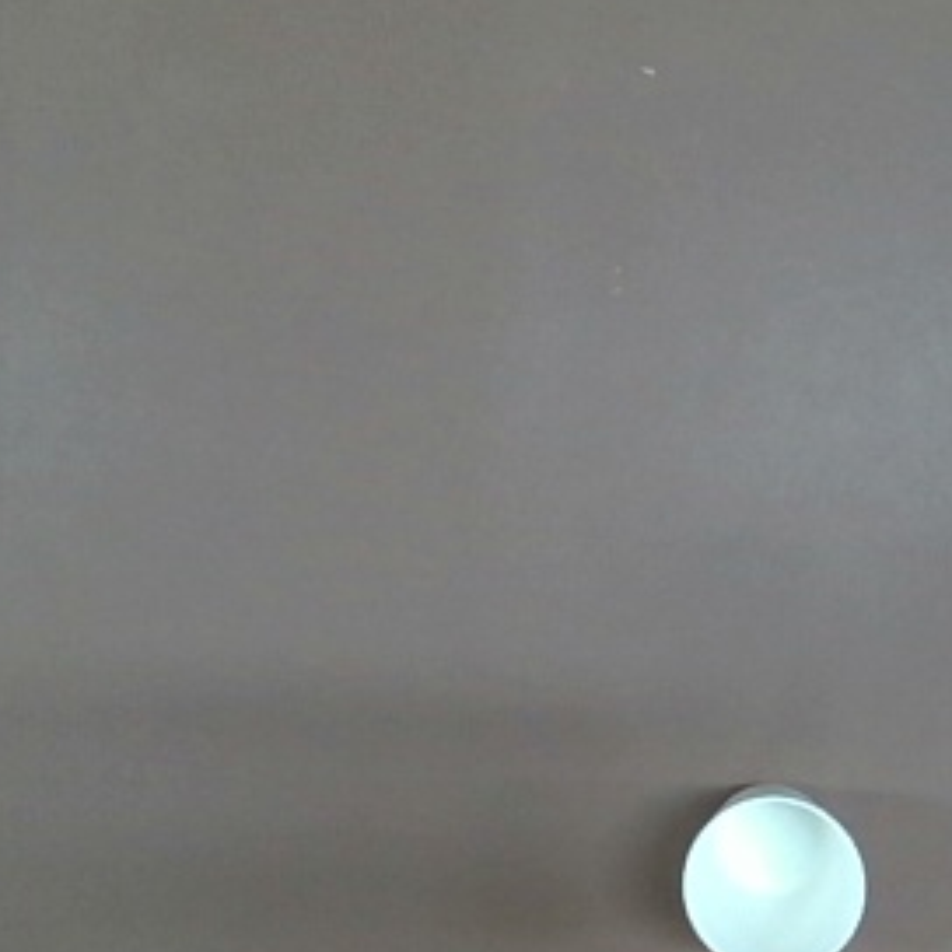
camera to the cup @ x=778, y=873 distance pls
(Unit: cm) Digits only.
56.9

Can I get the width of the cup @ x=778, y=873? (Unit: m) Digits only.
0.077

